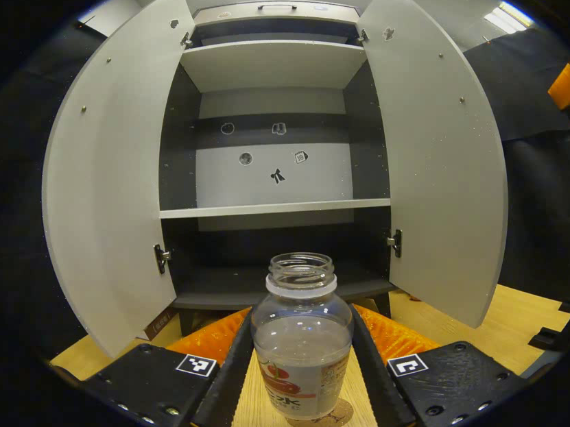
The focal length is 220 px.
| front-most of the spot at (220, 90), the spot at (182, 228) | spot at (182, 228) |
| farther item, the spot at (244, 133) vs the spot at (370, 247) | spot at (244, 133) |
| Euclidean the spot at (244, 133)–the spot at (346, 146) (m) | 0.32 |
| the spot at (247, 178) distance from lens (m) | 0.64 |
